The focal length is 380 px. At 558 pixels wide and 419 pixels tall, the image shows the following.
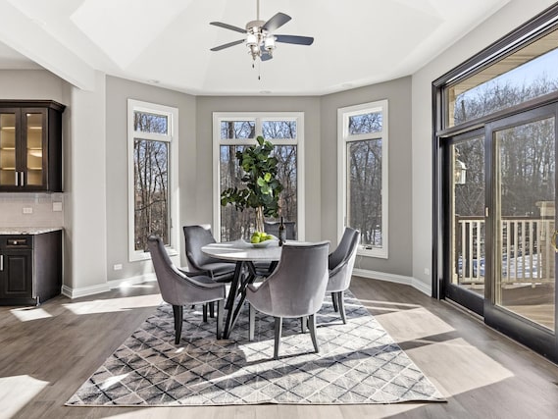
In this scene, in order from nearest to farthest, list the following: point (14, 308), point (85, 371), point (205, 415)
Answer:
point (205, 415) < point (85, 371) < point (14, 308)

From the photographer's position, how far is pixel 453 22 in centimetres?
392

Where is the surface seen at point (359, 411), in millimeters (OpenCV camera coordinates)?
(491, 1238, 2333)

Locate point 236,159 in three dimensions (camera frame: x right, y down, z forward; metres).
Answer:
(-0.73, -0.86, 6.47)

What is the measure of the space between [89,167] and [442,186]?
15.2 feet

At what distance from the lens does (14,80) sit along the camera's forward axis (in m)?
4.95

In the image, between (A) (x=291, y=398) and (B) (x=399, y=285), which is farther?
(B) (x=399, y=285)

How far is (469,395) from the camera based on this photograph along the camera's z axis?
2.53 metres

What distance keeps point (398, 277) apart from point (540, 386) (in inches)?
121

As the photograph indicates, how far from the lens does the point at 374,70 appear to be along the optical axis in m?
5.36

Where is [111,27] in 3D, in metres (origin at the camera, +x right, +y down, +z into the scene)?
(-1.88, -2.04, 4.17)

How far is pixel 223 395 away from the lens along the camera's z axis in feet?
8.10

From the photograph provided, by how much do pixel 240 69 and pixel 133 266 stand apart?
3.39 meters

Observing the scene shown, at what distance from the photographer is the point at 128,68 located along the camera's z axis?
5044 mm

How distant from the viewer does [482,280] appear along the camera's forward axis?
4.27 metres

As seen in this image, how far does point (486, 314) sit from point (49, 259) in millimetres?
5152

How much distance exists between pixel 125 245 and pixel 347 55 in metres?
4.21

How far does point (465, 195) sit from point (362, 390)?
9.40 ft

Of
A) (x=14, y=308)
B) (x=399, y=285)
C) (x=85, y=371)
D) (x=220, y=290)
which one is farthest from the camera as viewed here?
(x=399, y=285)

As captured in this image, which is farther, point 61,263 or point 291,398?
point 61,263

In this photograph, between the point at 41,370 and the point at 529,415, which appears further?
the point at 41,370

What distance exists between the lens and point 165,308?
4.38m

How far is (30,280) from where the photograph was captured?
448cm
